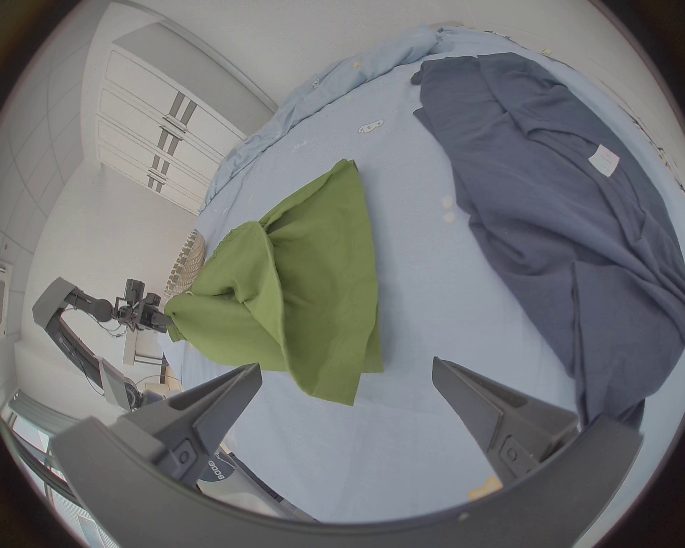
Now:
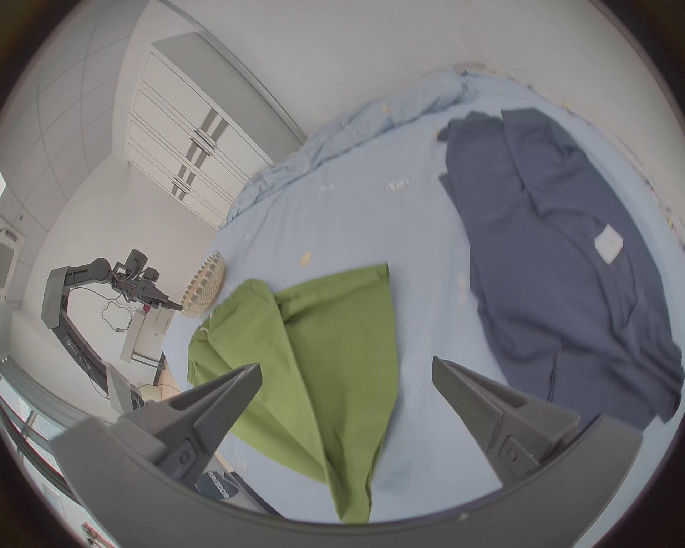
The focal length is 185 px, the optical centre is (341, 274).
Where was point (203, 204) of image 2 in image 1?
[181, 192]
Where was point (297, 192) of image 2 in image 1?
[270, 156]
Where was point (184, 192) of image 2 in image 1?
[161, 182]
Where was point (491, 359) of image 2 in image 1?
[494, 279]
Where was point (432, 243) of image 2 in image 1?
[410, 170]
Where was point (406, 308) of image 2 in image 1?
[387, 236]
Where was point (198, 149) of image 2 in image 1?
[169, 136]
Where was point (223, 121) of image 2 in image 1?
[191, 103]
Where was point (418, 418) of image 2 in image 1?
[414, 360]
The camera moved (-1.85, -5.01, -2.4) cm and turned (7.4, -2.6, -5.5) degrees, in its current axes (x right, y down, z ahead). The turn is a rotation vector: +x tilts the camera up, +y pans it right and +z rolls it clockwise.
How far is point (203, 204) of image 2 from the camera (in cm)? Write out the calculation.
Same point in image 1: (181, 192)
Lens distortion: too large to triangulate
Depth ≈ 181.6 cm
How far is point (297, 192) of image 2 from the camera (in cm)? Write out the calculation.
Same point in image 1: (270, 156)
Lens distortion: too large to triangulate
Depth ≈ 62.4 cm
